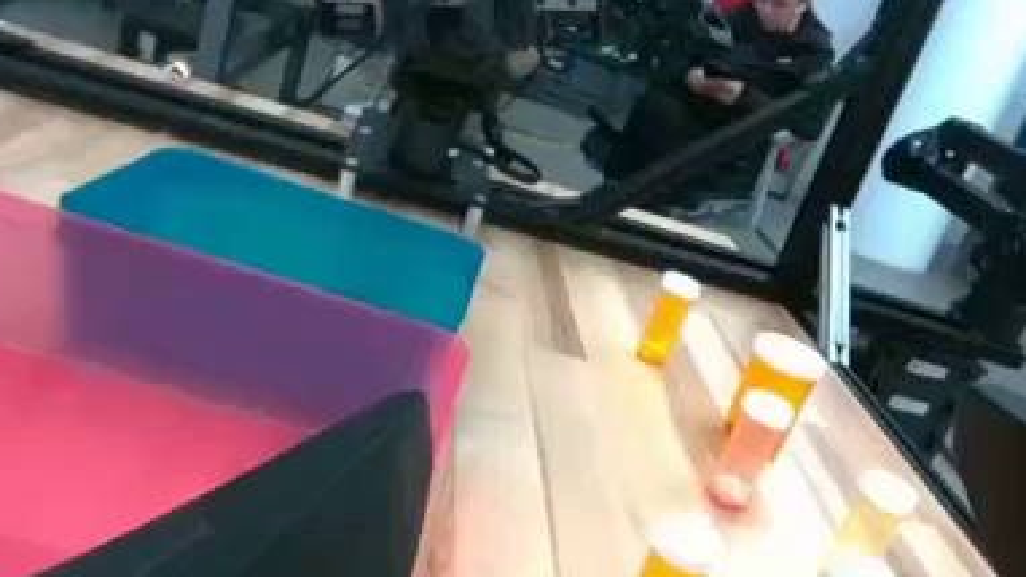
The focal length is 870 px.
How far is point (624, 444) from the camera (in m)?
0.483
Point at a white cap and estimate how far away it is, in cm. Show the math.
Position in the image: (688, 543)
Edge pixels: (651, 544), (723, 544)
Size in pixels = 723 - 651 = 72 px
Real size ~ 2.7 cm
Depth = focal length * real size / size in pixels = 870 * 2.7 / 72 = 32.6 cm
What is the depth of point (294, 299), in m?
0.381
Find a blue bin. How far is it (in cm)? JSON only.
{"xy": [181, 197], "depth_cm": 48.9}
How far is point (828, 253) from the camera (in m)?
0.791
